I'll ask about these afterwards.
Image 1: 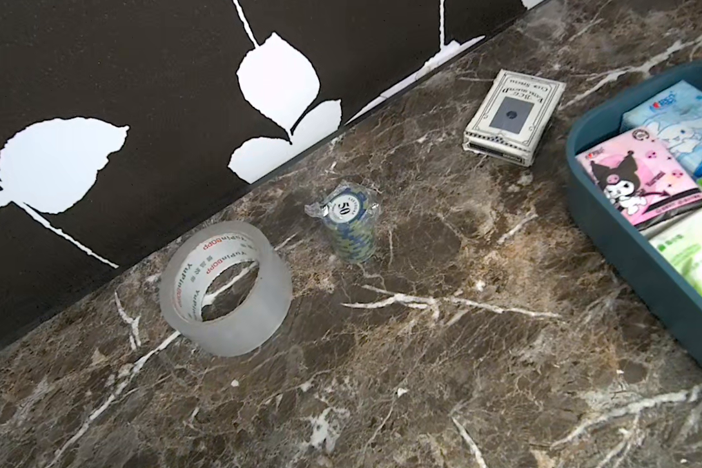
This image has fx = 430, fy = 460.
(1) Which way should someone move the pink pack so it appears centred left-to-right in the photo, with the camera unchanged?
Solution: Left
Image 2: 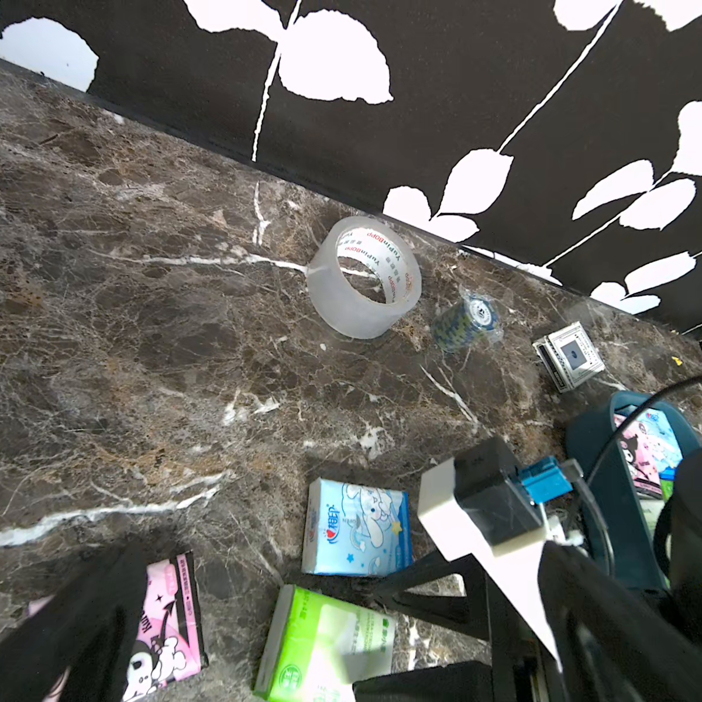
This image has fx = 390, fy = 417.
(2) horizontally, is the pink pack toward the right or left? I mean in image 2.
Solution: Left
